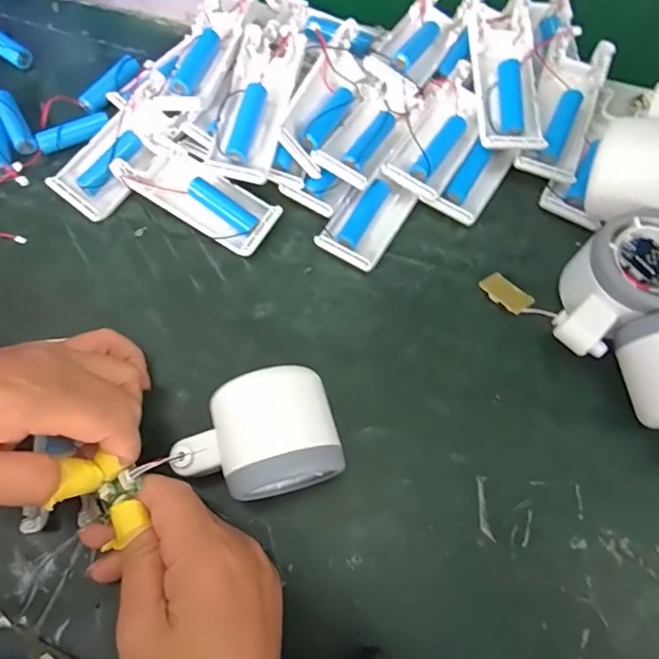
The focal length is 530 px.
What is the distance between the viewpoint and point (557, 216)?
35.2 cm

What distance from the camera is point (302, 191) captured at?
0.340 metres

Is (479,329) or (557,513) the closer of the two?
(557,513)

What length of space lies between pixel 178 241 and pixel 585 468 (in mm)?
280

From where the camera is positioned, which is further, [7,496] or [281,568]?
[281,568]

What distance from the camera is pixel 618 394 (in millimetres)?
307

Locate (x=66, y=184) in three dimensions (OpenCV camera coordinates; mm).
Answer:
(-169, -93, 336)

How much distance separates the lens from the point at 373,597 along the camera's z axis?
265mm

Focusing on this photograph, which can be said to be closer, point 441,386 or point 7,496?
point 7,496

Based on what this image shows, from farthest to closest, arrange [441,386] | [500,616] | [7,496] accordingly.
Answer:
1. [441,386]
2. [500,616]
3. [7,496]

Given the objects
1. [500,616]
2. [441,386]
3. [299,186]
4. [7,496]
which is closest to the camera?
[7,496]

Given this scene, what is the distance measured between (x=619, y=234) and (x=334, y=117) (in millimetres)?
177

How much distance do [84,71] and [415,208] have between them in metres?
0.272

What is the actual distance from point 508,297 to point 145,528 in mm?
239

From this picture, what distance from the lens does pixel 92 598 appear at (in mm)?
263

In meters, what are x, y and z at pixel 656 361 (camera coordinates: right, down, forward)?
(0.167, 0.017, 0.276)

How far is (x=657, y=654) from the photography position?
261 mm

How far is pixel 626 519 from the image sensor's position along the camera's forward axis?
11.32 inches

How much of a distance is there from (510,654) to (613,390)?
0.504ft

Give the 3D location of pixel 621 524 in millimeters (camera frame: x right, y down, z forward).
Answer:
(157, 105, 287)

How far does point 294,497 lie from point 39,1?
0.412 meters

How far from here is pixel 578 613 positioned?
0.881 feet

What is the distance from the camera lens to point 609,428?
303 mm
